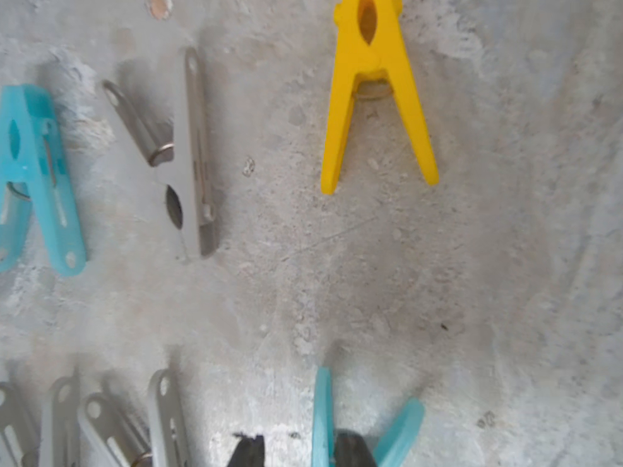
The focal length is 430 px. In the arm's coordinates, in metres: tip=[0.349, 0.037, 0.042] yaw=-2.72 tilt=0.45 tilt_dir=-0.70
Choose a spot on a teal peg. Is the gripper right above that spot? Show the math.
Teal peg: pixel (321, 420)
Going straight down, the gripper lands at: (324, 387)
Offset right in the picture ≈ -0.001 m
Offset up in the picture ≈ -0.009 m
Picture right, in the arm's axes = (cos(yaw), sin(yaw)) = (cos(-2.72), sin(-2.72)) = (-0.912, -0.409)
Picture up, in the arm's axes = (-sin(yaw), cos(yaw)) = (0.409, -0.912)
Move = offset right × picture right + offset up × picture up = -0.001 × (-0.912, -0.409) + (-0.009) × (0.409, -0.912) = (-0.003, 0.009) m
Target = tip + move = (0.349, 0.037) + (-0.003, 0.009) = (0.346, 0.046) m
Length of the move = √((-0.003)² + 0.009²) = 0.009 m
Lined up (within 0.02 m)? 0.009 < 0.02, so yes
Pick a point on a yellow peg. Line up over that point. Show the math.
Yellow peg: pixel (368, 57)
Going straight down, the gripper lands at: (324, 387)
Offset right in the picture ≈ 0.012 m
Offset up in the picture ≈ 0.085 m
Picture right, in the arm's axes = (cos(yaw), sin(yaw)) = (cos(-2.72), sin(-2.72)) = (-0.912, -0.409)
Picture up, in the arm's axes = (-sin(yaw), cos(yaw)) = (0.409, -0.912)
Move = offset right × picture right + offset up × picture up = 0.012 × (-0.912, -0.409) + 0.085 × (0.409, -0.912) = (0.024, -0.082) m
Target = tip + move = (0.349, 0.037) + (0.024, -0.082) = (0.373, -0.045) m
Length of the move = √(0.024² + (-0.082)²) = 0.085 m
Already lined up (within 0.02 m)? 0.085 ≥ 0.02, so no
